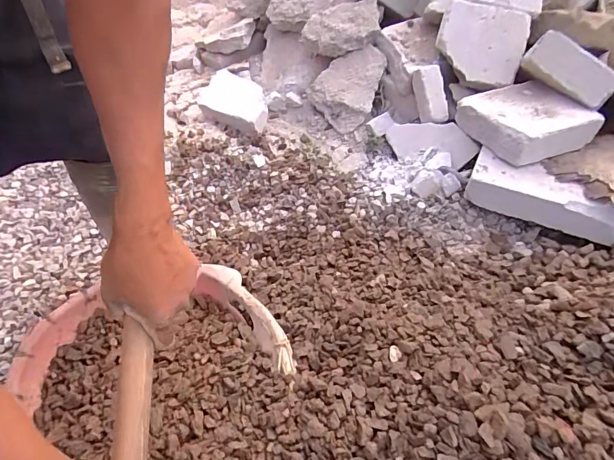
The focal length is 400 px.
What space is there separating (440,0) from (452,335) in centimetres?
89.0

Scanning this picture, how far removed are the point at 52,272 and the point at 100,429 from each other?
46.2 centimetres

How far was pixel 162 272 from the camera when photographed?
0.372 meters

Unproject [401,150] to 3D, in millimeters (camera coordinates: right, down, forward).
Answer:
(238, -203, 1040)

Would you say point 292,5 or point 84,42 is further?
point 292,5

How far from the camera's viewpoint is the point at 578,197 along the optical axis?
0.830 m

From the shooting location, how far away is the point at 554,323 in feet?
2.113

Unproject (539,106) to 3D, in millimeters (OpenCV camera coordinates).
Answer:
(504, -269, 908)

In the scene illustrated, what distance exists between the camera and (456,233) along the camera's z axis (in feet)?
3.019

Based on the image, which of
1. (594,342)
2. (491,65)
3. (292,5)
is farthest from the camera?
(292,5)

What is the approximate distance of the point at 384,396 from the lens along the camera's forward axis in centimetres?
55.4

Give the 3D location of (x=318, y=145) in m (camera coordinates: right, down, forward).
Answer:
(0.027, -0.232, 1.113)

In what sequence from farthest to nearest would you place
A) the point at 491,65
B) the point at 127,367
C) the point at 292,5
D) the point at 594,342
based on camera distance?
the point at 292,5, the point at 491,65, the point at 594,342, the point at 127,367

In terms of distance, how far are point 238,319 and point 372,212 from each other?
41.4 centimetres

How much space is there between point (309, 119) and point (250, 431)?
84.9cm

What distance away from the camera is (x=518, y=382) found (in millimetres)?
545

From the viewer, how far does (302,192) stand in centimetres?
100.3

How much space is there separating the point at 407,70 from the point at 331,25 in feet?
0.828

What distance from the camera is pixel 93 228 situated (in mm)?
986

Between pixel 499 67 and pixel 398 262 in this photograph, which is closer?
pixel 398 262

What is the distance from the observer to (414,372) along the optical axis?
1.856ft

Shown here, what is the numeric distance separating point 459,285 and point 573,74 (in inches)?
21.78

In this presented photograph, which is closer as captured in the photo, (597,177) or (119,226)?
(119,226)
